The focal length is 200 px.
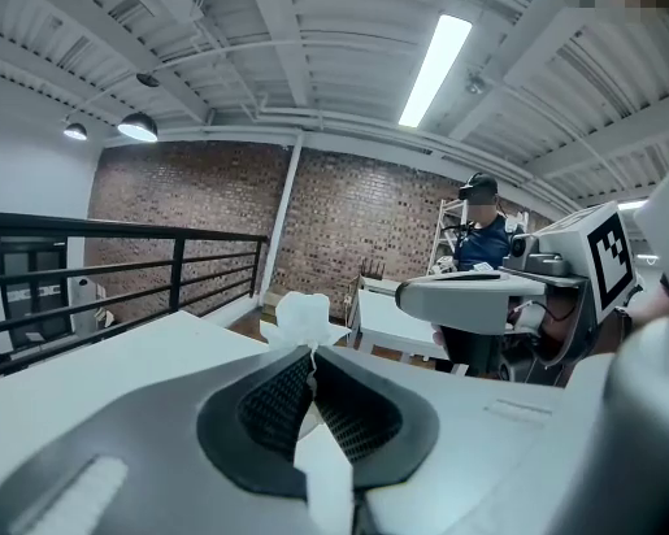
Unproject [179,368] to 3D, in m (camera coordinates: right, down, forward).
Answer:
(-0.350, 0.242, 0.354)

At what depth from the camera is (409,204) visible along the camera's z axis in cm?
266.7

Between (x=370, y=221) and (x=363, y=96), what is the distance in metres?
1.687

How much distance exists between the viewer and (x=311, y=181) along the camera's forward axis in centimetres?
265.4

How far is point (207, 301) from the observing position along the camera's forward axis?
2.830m

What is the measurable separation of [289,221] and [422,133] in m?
2.109

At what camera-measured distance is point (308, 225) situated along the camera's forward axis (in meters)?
2.718

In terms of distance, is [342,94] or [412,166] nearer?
[342,94]

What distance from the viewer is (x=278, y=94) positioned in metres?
2.147

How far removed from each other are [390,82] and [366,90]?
324 mm

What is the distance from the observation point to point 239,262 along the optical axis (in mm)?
2806

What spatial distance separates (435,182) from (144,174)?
538.6 cm

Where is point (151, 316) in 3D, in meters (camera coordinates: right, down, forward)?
(-1.146, 0.332, 0.940)

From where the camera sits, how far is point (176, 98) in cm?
173.3

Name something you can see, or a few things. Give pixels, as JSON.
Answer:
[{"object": "crumpled tissue", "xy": [303, 312]}]

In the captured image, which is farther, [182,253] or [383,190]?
[383,190]

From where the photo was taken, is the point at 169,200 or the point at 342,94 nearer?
the point at 342,94

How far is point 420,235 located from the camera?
8.909 ft
